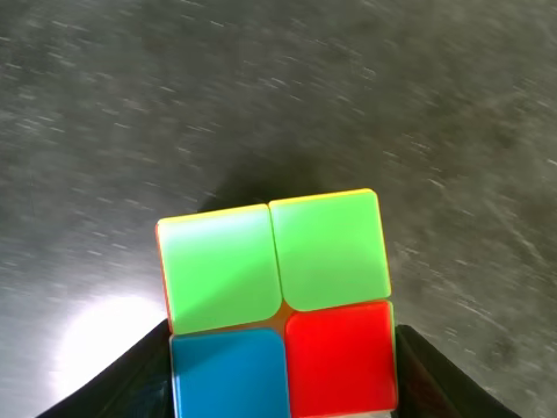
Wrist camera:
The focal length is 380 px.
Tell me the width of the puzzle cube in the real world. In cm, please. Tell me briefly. 2.6 centimetres
